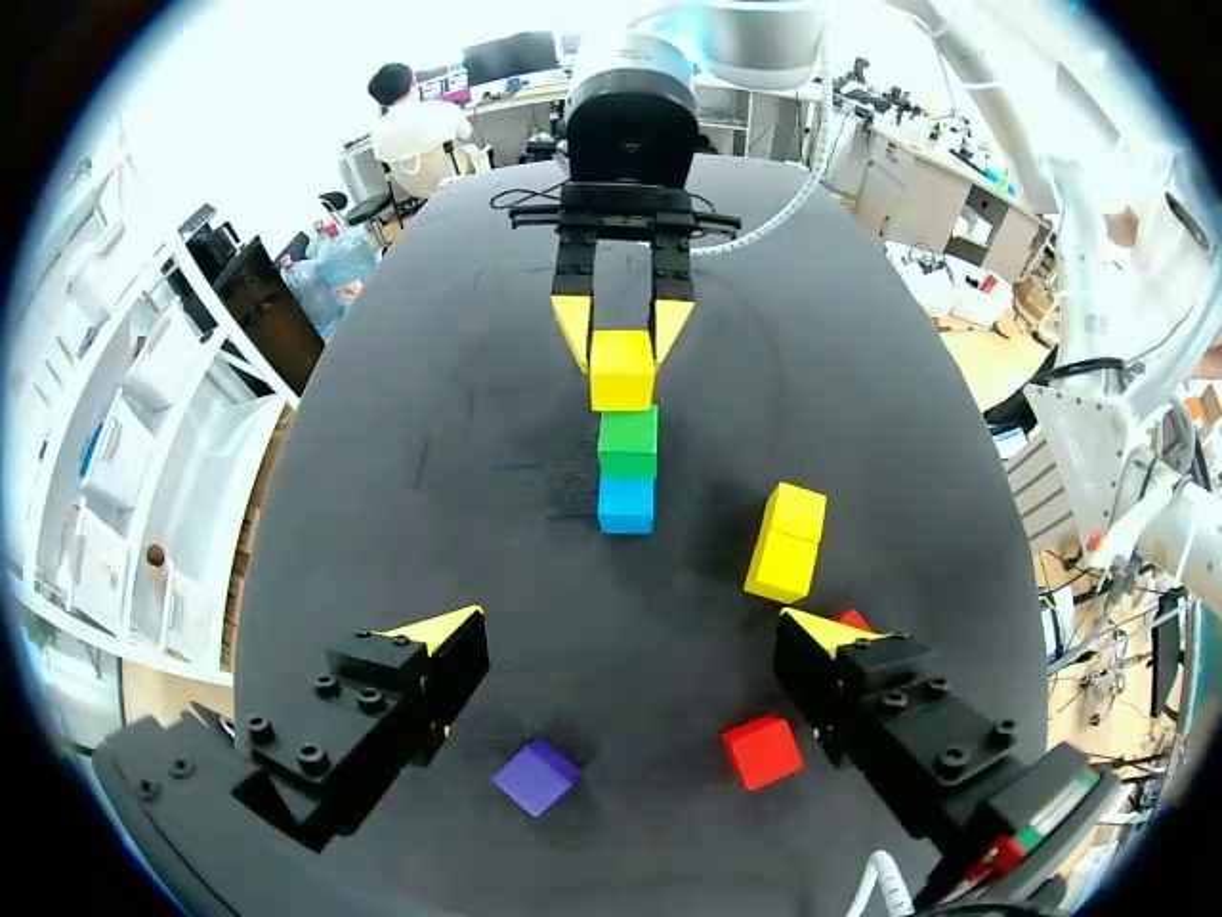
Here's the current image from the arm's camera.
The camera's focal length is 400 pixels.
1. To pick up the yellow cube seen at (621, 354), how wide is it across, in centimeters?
3.0 cm
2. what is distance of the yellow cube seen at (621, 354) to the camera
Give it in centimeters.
19.3 cm
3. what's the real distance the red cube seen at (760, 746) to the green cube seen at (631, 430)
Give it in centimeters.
17.5 cm
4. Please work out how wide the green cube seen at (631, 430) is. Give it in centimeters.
3.0 cm
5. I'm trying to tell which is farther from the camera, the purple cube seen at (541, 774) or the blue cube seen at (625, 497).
The blue cube
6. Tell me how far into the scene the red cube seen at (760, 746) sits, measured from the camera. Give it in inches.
6.1 in
